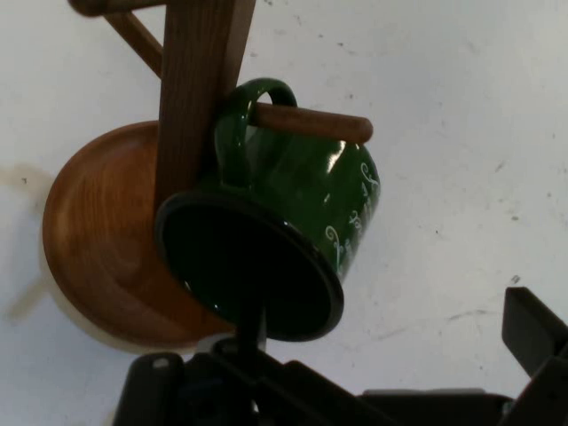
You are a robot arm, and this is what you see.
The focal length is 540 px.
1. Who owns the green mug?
Can't tell from the photo.
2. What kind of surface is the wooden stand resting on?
It is resting on a white surface with some scuffs and marks.
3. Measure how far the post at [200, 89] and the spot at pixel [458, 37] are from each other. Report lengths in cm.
36.9
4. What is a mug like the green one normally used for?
Drinking hot or cold drinks.
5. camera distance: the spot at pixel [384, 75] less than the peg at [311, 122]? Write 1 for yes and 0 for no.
0
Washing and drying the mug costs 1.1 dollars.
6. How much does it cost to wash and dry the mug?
It costs 1.1 dollars.
